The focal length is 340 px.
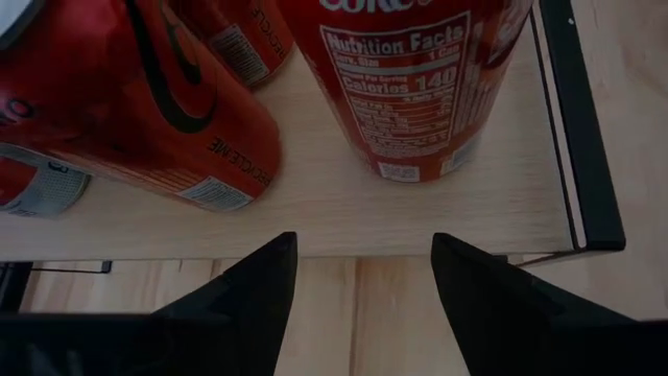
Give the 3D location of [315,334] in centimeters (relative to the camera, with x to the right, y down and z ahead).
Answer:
(-1.8, 12.8, 30.0)

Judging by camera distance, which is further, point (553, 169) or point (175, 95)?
point (553, 169)

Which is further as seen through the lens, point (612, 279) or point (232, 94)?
point (612, 279)

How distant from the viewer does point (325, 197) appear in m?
0.18

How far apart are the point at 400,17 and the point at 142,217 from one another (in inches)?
7.63

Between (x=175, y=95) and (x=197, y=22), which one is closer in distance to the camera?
(x=175, y=95)

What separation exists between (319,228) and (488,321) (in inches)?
4.24

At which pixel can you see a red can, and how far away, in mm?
(411, 85), 82 mm

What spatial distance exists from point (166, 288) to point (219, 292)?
33.2 cm

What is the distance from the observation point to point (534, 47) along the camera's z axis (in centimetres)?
16.9

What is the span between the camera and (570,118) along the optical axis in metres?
0.12

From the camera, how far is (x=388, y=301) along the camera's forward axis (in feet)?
0.96

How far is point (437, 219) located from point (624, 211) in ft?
0.70

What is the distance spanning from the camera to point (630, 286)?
0.26 metres

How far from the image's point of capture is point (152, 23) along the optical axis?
3.47 inches

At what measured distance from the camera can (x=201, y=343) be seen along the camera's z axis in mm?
47

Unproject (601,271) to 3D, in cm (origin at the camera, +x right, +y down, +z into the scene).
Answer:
(20.8, 6.3, 26.2)

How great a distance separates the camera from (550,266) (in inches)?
10.68
